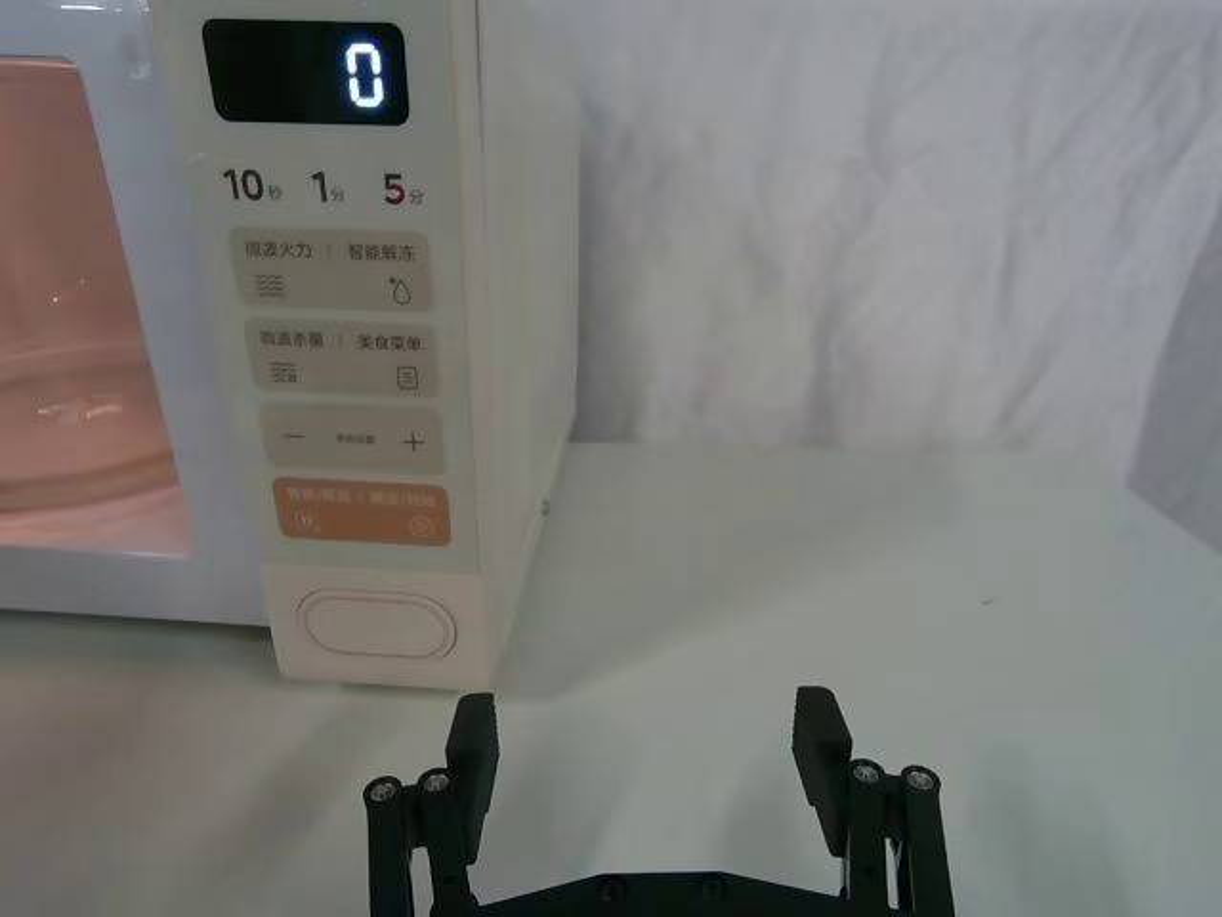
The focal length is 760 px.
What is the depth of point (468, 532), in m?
0.250
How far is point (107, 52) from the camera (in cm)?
19.4
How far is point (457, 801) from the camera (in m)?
0.148
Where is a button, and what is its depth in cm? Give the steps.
Position in the image: (377, 623)
Edge pixels: (300, 620), (454, 629)
Apparent size = √((454 - 300)² + (629 - 620)²) = 154 px
Real size ≈ 5.6 cm
Distance = focal length × real size / apparent size = 760 × 5.6 / 154 = 27.6 cm
